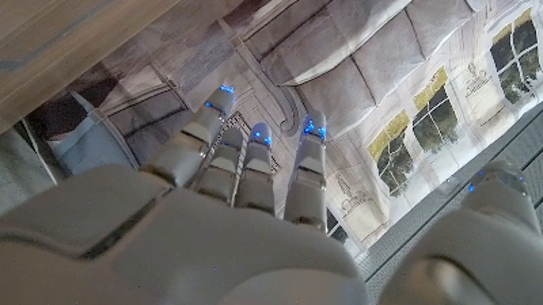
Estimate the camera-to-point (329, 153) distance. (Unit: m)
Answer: 0.810 m
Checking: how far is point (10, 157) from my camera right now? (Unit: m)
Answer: 0.677 m
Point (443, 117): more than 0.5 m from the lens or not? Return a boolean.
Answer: True
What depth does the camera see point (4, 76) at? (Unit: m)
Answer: 0.421 m
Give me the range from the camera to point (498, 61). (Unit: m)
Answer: 0.900 m
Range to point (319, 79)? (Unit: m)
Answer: 0.706 m
